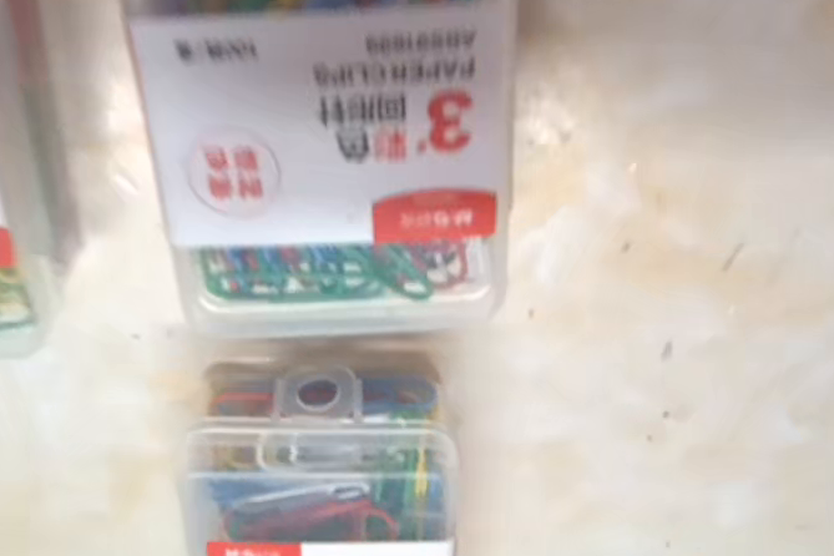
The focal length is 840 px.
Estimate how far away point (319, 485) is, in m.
0.157
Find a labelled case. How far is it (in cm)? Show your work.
Location: (319, 459)
Endpoints: (187, 526), (455, 526)
Apparent span = 455 − 187 = 268 px
Actual span ≈ 5.1 cm
Distance = focal length × actual span ÷ apparent span = 840 × 5.1 ÷ 268 = 16.0 cm
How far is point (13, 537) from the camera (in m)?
0.195
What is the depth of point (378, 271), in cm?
13.1
